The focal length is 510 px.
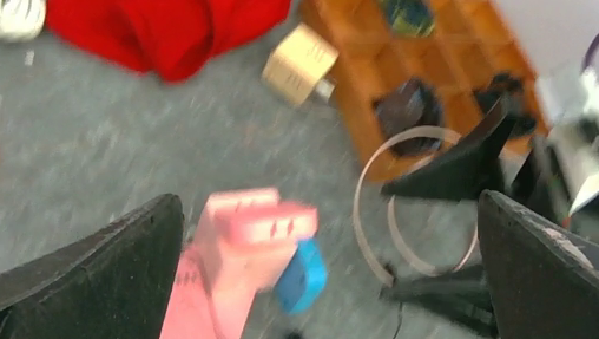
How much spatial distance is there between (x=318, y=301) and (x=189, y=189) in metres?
0.161

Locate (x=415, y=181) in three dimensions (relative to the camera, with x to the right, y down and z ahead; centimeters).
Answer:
(9.0, 0.9, 39.0)

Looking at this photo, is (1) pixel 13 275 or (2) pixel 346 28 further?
(2) pixel 346 28

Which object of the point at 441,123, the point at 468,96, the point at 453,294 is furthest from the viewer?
the point at 468,96

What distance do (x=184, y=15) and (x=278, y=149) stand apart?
0.552ft

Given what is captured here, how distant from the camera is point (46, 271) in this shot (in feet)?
0.308

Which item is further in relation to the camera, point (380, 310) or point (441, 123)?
point (441, 123)

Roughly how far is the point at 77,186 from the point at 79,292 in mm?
390

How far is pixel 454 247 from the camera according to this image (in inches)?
22.96

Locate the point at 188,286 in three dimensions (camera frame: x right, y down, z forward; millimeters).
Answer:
(-82, 86, 390)

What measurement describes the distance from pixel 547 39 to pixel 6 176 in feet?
2.440

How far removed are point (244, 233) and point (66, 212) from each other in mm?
183

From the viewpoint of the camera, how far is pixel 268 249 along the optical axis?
384 millimetres

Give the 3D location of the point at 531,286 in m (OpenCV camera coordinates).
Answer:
(0.050, 0.025, 0.107)

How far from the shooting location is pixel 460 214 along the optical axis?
610 mm

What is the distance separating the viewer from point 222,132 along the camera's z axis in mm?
532

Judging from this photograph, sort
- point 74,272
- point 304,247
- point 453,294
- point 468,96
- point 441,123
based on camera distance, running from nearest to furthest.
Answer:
point 74,272 → point 453,294 → point 304,247 → point 441,123 → point 468,96

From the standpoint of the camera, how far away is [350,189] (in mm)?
563

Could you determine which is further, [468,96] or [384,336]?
[468,96]

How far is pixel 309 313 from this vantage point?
0.480 metres

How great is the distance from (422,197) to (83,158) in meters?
0.297

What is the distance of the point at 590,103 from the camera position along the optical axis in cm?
25.4

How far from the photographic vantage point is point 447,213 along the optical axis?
603 millimetres
